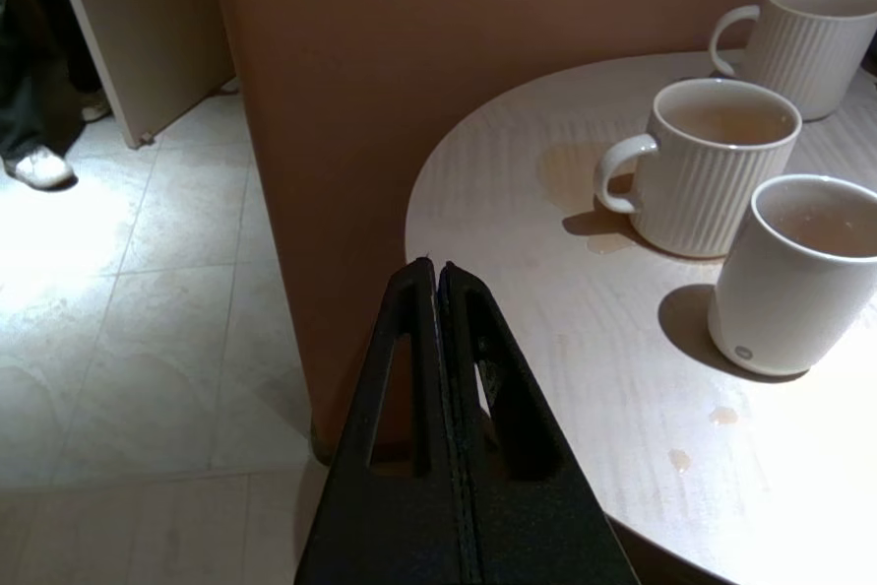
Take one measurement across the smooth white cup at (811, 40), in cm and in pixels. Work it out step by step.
Real size ≈ 11.1 cm
Endpoints: (745, 6), (858, 64)
Size in pixels = √((858 − 745)² + (64 − 6)²) = 127 px
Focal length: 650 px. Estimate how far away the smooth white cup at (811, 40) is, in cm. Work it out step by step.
Depth = focal length × real size ÷ size in pixels = 650 × 11.1 ÷ 127 = 56.8 cm
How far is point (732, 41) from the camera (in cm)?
65.8
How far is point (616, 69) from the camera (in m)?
0.691
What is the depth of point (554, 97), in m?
0.651
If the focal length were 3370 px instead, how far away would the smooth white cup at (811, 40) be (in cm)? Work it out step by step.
Depth = focal length × real size ÷ size in pixels = 3370 × 11.1 ÷ 127 = 294.5 cm
